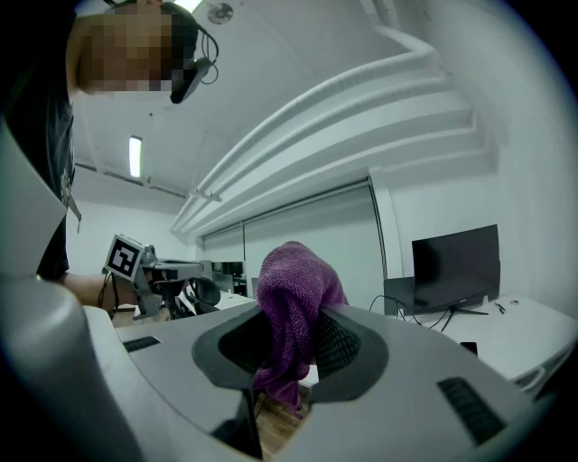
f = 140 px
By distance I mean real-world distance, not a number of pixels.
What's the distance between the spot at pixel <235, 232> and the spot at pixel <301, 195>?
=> 131 centimeters
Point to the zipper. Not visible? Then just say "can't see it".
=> can't see it
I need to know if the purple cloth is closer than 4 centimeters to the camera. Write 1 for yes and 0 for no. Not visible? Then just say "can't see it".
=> 0
